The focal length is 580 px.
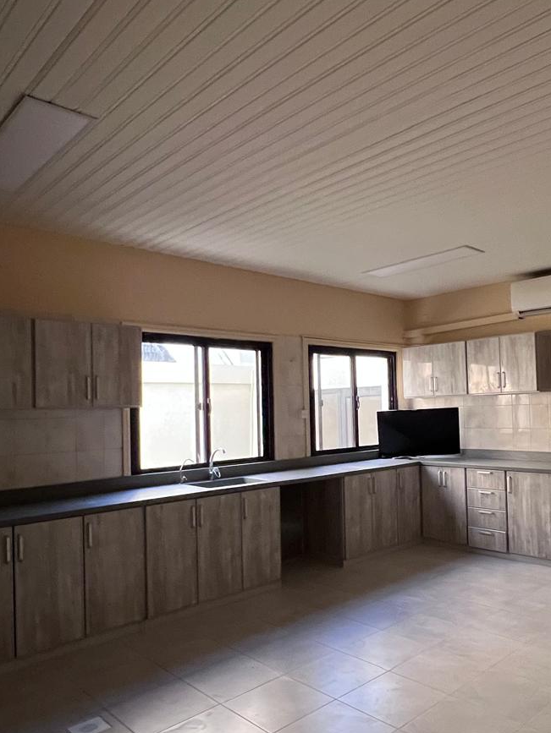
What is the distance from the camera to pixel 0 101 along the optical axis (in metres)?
2.66

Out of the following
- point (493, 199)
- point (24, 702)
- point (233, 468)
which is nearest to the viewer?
point (24, 702)

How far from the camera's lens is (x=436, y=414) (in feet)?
20.0

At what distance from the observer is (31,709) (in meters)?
2.95

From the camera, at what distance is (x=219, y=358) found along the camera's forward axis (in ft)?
17.4

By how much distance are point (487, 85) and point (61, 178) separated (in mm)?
2272

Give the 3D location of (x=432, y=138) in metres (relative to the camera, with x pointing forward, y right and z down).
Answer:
(2.80, 0.78, -1.11)

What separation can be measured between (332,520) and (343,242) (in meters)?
2.50

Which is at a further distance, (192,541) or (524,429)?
(524,429)

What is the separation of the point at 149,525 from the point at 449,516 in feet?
9.89

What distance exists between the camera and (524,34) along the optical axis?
2.00 meters

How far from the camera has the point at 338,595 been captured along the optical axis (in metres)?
4.34

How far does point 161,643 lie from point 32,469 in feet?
4.84

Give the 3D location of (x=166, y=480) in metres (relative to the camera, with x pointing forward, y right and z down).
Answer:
(4.78, -0.84, 0.93)

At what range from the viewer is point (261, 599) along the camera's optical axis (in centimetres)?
438

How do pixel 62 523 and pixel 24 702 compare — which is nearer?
pixel 24 702

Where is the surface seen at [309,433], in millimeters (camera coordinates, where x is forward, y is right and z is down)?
(5825, 376, 690)

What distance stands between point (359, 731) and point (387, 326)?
4740 mm

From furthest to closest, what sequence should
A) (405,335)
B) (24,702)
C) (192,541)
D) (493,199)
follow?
1. (405,335)
2. (192,541)
3. (493,199)
4. (24,702)

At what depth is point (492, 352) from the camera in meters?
5.56

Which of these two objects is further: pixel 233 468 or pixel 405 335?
pixel 405 335

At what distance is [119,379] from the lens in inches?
172

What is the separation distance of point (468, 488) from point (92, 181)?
4.09 meters
